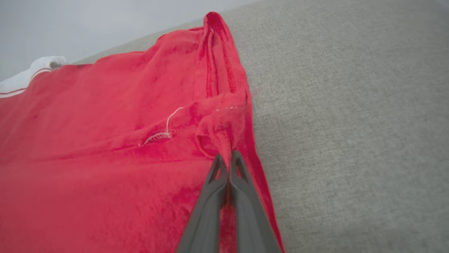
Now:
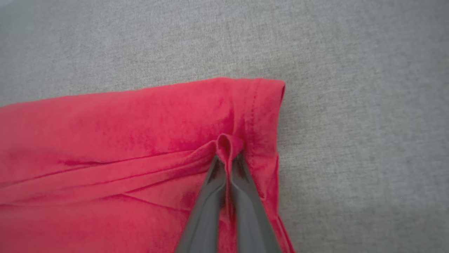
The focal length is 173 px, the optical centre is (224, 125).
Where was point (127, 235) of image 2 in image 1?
out of view
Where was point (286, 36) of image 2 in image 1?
[288, 123]
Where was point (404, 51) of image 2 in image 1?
[396, 132]
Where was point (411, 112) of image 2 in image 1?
[415, 192]
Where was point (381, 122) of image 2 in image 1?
[390, 205]
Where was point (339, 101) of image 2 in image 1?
[347, 185]
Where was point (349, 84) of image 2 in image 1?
[353, 168]
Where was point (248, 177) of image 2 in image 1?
on the gripper
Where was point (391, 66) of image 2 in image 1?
[387, 148]
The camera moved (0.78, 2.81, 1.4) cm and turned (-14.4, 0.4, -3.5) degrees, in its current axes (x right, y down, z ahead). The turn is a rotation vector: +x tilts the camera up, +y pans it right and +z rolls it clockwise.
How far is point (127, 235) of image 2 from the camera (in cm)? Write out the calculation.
In image 1: out of view, so can't triangulate
Depth ≈ 9.1 cm
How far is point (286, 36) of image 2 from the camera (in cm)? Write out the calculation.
In image 1: (288, 123)
Lens distortion: small
Corrected for the turn = (288, 123) rotated by (14.4, -0.4, 3.5) degrees = (290, 83)
Shift in y = 83 − 36 = 47 px
Pixels from centre = 83 − 125 = -42 px
Depth = (focal length × move down − pixels from centre × move ahead) / shift = (173 × 2.81 − (-42) × 1.4) / 47 = (486.13 − (-58.8)) / 47 = 544.93 / 47 = 11.6 cm
